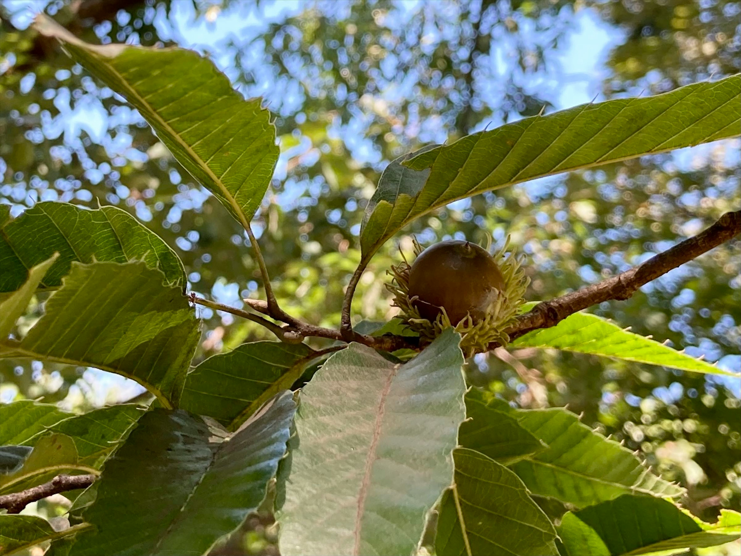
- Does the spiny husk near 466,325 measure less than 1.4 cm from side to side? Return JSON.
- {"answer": false}
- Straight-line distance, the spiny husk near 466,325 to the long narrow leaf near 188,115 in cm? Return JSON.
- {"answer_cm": 7.6}
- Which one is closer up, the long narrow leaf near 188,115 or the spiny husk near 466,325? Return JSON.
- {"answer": "long narrow leaf"}
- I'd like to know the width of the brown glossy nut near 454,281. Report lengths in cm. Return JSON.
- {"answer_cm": 2.1}
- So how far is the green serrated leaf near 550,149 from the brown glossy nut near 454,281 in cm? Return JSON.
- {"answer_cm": 3.5}
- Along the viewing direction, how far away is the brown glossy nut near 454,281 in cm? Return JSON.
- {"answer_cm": 18.9}
